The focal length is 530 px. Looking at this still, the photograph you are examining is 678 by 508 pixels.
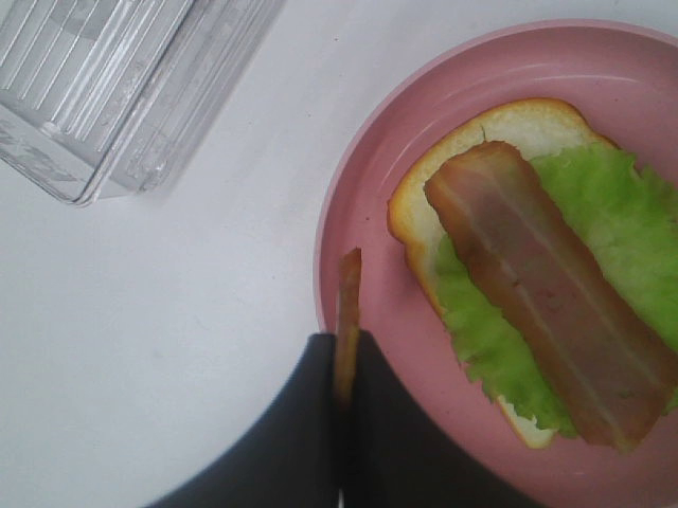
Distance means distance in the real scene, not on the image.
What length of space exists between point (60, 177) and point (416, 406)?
224 mm

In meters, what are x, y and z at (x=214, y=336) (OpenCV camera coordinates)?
(-0.063, 0.051, 0.269)

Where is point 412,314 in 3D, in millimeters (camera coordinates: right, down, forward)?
(34, 37, 244)

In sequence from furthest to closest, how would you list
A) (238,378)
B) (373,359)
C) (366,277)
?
(238,378), (366,277), (373,359)

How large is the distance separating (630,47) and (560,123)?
1.60 inches

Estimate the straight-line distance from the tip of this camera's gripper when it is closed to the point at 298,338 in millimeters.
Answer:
145

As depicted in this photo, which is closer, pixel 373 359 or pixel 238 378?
pixel 373 359

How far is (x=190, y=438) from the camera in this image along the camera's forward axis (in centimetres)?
27.2

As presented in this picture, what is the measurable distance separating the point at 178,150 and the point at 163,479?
0.169 meters

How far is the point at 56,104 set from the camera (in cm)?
27.6

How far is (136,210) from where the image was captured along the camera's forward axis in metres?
0.272

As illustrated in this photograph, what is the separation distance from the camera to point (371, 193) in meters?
0.244

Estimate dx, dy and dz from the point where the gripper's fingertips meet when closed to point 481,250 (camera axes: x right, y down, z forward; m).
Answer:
(0.058, -0.025, 0.095)

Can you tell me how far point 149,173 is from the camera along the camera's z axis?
10.43 inches

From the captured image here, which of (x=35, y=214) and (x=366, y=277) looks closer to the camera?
(x=366, y=277)

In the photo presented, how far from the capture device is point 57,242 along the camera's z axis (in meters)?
0.279

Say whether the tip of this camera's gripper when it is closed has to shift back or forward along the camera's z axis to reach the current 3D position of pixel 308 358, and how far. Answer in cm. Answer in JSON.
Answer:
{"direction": "back", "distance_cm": 1.8}

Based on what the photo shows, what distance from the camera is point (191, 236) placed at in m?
0.268

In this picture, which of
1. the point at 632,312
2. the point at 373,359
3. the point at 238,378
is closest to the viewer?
the point at 373,359

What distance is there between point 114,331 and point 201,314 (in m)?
0.048

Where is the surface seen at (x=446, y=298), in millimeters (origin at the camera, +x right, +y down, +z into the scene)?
(45, 27, 225)

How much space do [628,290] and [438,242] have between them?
0.254 ft

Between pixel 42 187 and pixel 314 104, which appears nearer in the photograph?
pixel 42 187

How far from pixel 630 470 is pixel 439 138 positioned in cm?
16.6

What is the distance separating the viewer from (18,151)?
255 millimetres

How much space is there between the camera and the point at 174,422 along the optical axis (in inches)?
10.77

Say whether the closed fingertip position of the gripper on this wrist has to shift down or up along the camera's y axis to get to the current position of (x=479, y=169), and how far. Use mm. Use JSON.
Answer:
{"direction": "up", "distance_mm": 57}
